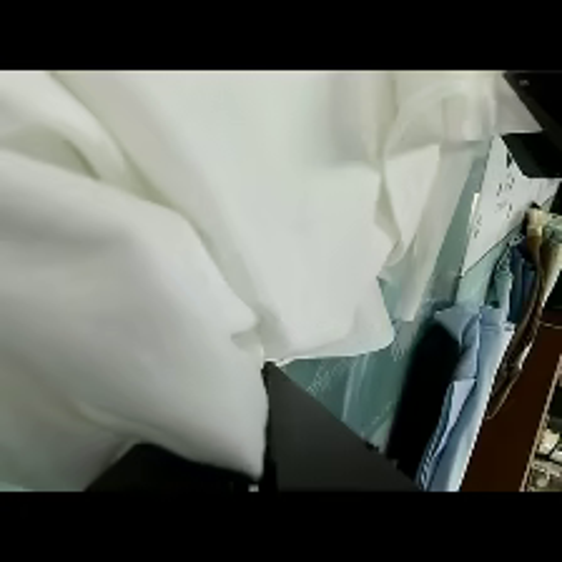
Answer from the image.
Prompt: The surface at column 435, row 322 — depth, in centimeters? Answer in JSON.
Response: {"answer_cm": 68.6}

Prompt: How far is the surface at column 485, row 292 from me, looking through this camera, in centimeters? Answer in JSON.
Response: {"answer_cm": 94.5}

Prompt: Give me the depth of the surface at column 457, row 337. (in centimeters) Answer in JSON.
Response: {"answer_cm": 66.1}

